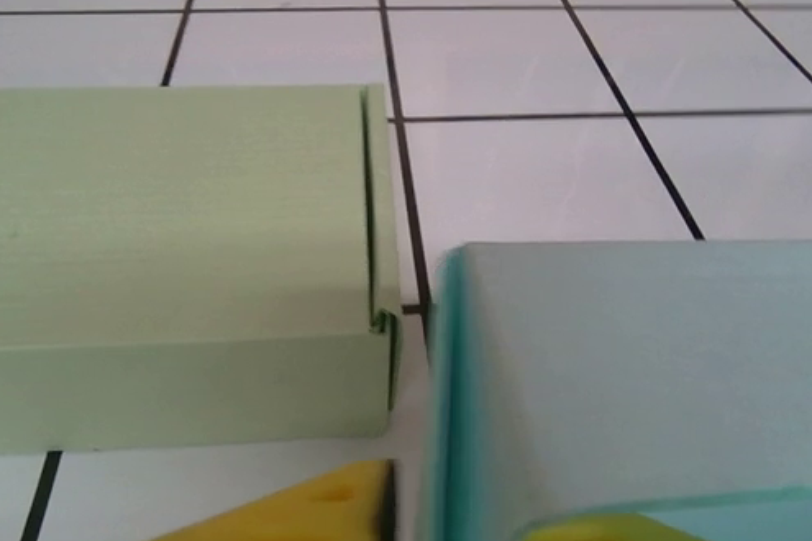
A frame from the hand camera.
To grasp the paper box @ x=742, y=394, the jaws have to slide right.
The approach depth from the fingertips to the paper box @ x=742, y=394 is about 0.3 inches.
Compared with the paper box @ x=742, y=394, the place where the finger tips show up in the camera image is lower.
